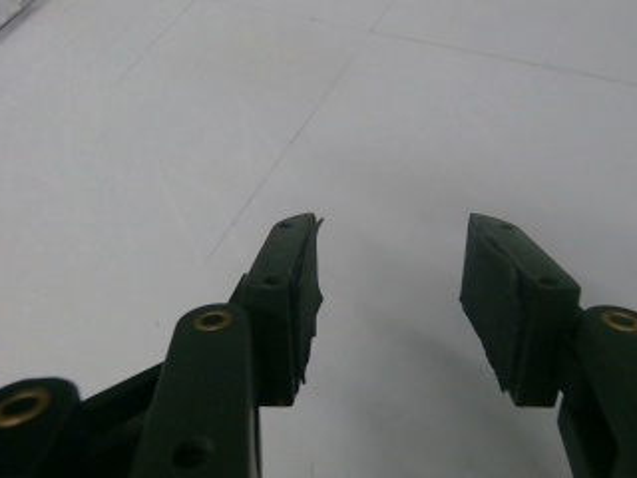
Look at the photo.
Between the point at [550, 30] and the point at [134, 421], which is nearer the lens?
A. the point at [550, 30]
B. the point at [134, 421]
B.
Estimate how far from the lens the point at [295, 60] is.
A. 14.8 cm
B. 21.4 cm
B.
What's the z-distance of the point at [329, 192] from the camera?
A. 17.2 cm
B. 11.5 cm
A.
Find the distance between the point at [36, 154] and the camera.
A. 23.3 cm
B. 45.8 cm
C. 90.2 cm
D. 11.8 cm
A.
Range to the point at [357, 307]?
A. 14.7 cm
B. 8.1 cm
A.
Is the point at [200, 26] nearer than 13 cm to the camera or not?
A. Yes
B. No
B.
